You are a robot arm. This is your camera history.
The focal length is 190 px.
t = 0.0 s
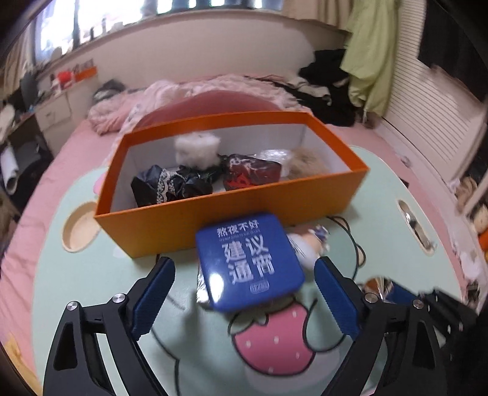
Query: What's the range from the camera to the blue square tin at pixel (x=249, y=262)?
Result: approx. 117 mm
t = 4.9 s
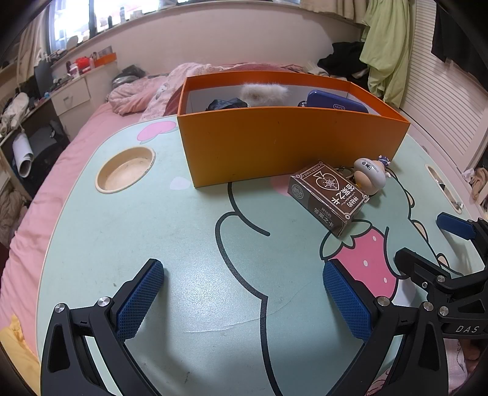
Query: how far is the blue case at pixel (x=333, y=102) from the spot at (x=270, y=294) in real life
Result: approx. 171 mm
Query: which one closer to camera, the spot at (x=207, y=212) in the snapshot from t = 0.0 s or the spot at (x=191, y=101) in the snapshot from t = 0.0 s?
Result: the spot at (x=207, y=212) in the snapshot from t = 0.0 s
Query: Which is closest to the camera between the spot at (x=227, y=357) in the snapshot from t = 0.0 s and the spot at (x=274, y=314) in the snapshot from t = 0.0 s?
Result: the spot at (x=227, y=357) in the snapshot from t = 0.0 s
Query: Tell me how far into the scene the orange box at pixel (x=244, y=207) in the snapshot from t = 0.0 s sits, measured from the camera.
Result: approx. 135 mm
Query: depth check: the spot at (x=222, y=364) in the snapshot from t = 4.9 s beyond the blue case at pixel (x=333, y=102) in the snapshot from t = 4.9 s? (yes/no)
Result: no
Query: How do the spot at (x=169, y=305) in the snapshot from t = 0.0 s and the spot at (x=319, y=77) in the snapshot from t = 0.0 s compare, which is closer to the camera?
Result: the spot at (x=169, y=305) in the snapshot from t = 0.0 s
